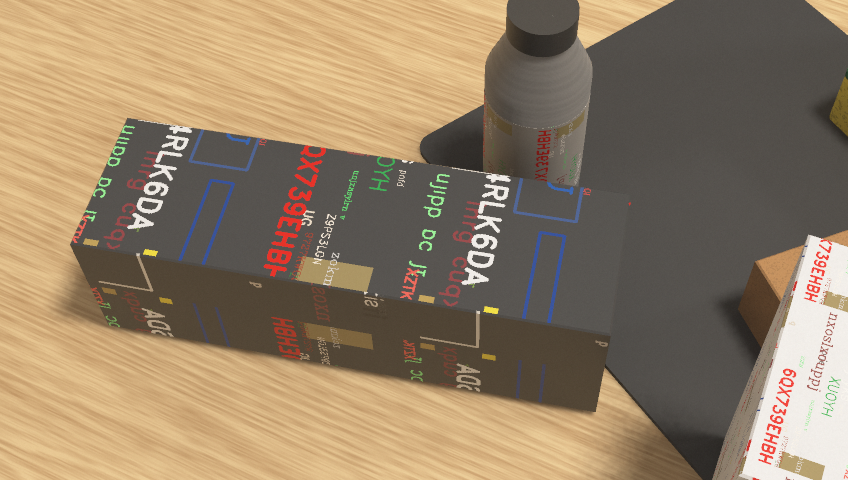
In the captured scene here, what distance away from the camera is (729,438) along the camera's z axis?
475 mm

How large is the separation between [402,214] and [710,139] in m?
0.189

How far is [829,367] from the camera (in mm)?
365

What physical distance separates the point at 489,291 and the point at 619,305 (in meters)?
0.098

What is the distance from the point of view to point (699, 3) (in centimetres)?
66.4

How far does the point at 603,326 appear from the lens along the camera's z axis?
47.4 centimetres

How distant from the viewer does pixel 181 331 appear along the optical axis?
1.798 feet

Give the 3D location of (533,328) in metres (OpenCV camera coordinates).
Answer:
(0.043, 0.035, 0.480)

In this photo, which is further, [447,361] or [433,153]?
[433,153]

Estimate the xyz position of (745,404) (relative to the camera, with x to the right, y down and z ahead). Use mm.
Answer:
(116, 59, 438)

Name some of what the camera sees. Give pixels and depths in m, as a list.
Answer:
- bottle [537,94]: 0.512 m

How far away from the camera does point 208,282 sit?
50.5 cm

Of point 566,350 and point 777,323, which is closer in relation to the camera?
point 777,323

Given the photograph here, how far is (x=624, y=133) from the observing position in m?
0.615

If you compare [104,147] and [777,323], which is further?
[104,147]

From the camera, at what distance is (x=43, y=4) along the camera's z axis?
0.682 metres

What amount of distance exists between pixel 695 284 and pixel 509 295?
4.80 inches

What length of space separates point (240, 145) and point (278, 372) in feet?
0.339
